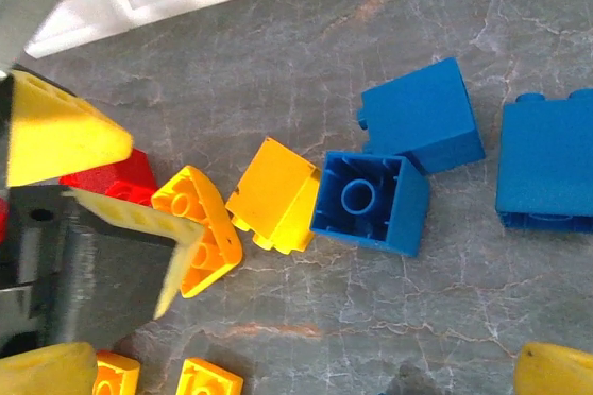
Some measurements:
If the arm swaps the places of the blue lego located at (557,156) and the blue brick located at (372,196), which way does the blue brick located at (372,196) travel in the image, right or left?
right
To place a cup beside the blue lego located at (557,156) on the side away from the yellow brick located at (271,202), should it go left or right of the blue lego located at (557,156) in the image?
right
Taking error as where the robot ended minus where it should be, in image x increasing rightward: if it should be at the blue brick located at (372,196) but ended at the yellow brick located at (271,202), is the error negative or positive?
negative
